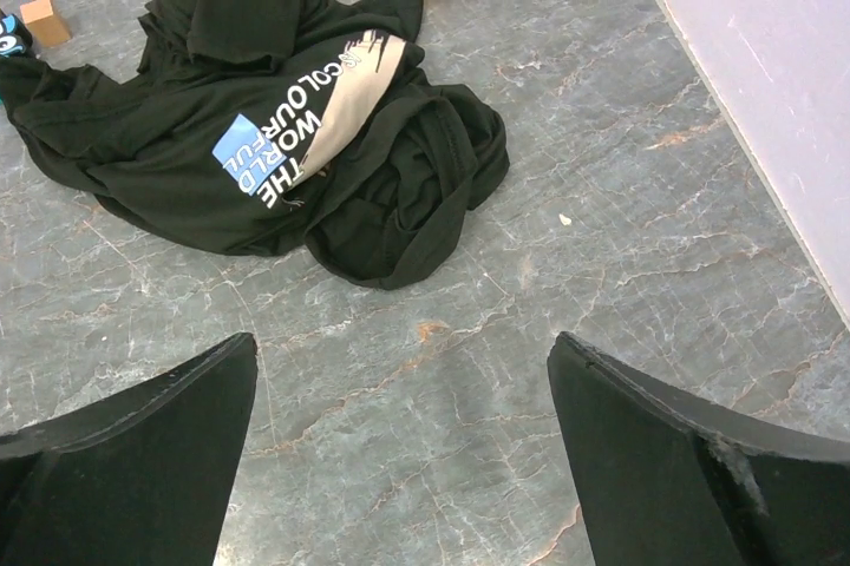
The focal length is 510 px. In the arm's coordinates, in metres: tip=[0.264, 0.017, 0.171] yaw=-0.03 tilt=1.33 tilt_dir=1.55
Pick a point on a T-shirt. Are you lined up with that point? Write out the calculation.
T-shirt: at (279, 140)
Spot straight below the gripper: (415, 434)
Gap right in the picture ≈ -0.079 m
Gap up in the picture ≈ 0.160 m
Picture right, in the arm's axes = (cos(yaw), sin(yaw)) = (cos(-0.03), sin(-0.03)) = (1.000, -0.030)
Picture up, in the arm's axes = (-sin(yaw), cos(yaw)) = (0.030, 1.000)
Move = gap right × picture right + gap up × picture up = -0.079 × (1.000, -0.030) + 0.160 × (0.030, 1.000) = (-0.074, 0.162) m
New position = tip + move = (0.264, 0.017) + (-0.074, 0.162) = (0.190, 0.179) m
Length of the move = √((-0.074)² + 0.162²) = 0.178 m
Lined up (within 0.02 m)? 0.178 ≥ 0.02, so no
